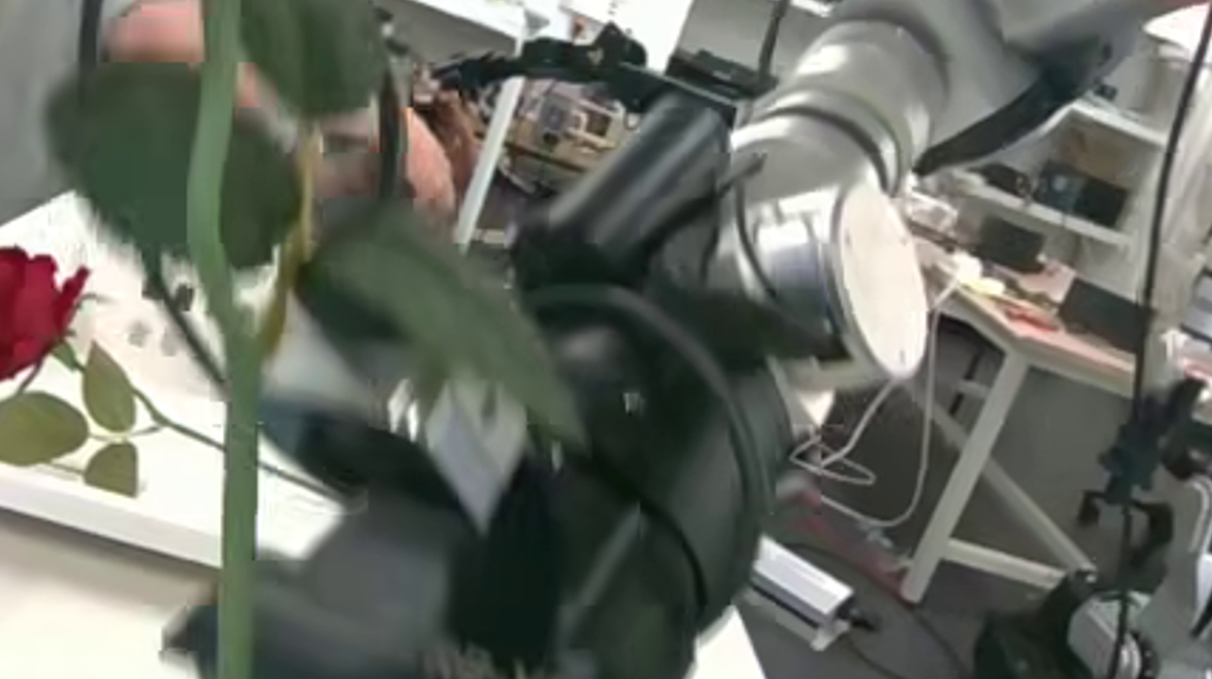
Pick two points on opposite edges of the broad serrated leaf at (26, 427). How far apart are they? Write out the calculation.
Real size ≈ 4.4 cm
Edge pixels: (26, 394), (26, 465)
Apparent size = 465 - 394 = 71 px
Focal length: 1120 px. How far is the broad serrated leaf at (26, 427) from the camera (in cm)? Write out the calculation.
Distance = focal length · real size / apparent size = 1120 · 4.4 / 71 = 69.4 cm
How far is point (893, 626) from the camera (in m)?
2.578
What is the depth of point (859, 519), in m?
3.053
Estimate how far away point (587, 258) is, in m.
0.324
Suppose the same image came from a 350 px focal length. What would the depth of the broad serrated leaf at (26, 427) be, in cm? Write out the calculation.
Distance = focal length · real size / apparent size = 350 · 4.4 / 71 = 21.7 cm
